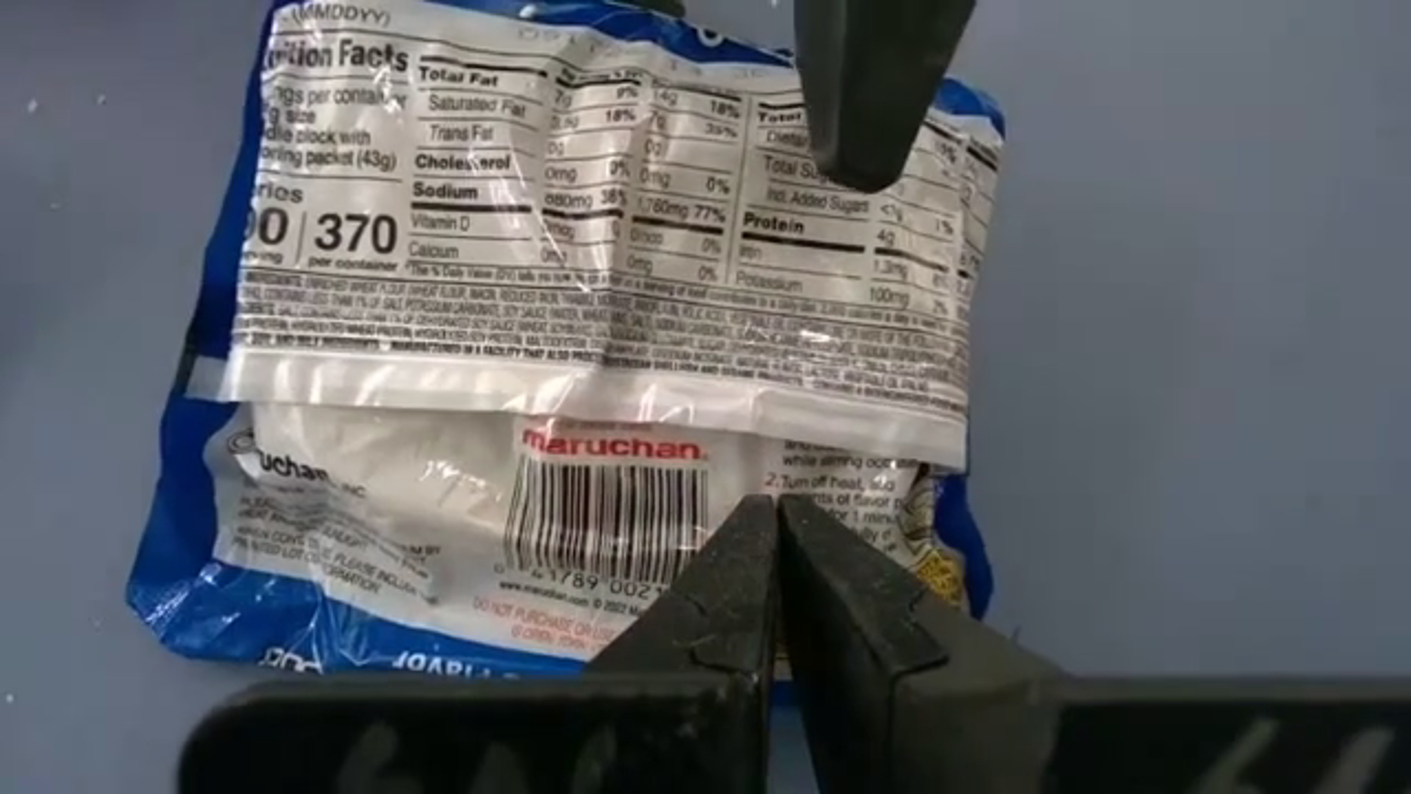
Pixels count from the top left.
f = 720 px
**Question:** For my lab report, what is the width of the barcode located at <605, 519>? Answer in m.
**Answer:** 0.015m

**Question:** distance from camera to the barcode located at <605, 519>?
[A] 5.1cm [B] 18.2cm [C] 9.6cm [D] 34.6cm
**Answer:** C

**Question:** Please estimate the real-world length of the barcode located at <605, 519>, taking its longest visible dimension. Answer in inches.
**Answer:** 1.0in

